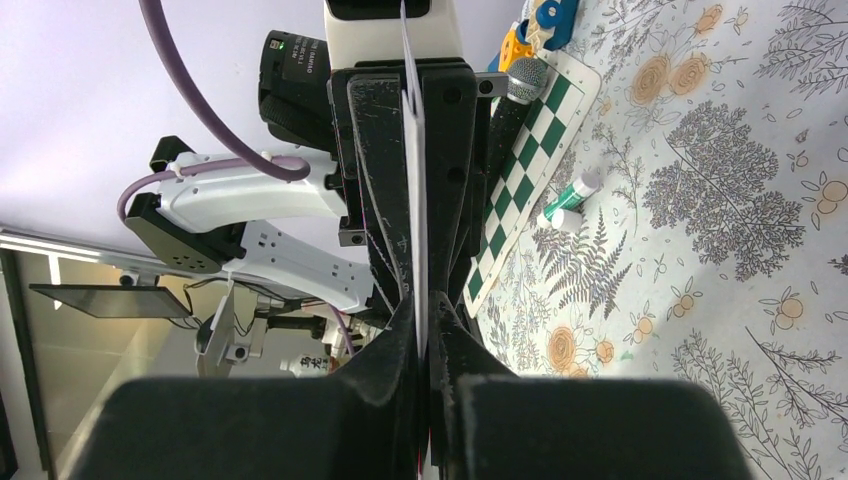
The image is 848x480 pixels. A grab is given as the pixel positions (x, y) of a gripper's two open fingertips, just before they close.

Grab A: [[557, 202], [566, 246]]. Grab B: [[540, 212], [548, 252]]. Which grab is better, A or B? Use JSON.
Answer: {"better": "A", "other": "misses"}

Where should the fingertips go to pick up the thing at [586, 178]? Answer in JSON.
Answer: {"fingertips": [[551, 236], [606, 164]]}

